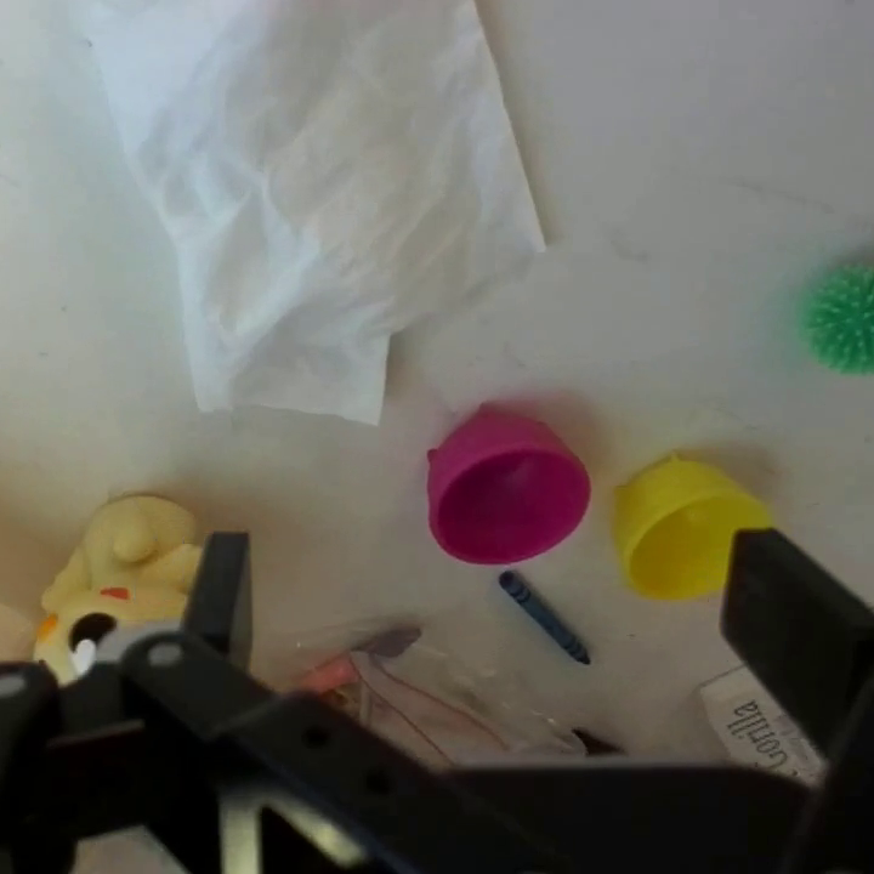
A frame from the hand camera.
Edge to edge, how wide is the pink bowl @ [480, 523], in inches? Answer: Approximately 2.3 inches.
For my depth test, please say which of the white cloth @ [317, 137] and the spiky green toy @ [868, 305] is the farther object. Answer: It's the spiky green toy.
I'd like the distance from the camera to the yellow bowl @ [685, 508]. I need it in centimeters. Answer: Its depth is about 35.7 centimeters.
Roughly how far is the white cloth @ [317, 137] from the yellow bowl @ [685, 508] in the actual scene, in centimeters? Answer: 21.5 centimeters or so.
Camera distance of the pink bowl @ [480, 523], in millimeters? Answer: About 347 millimeters.
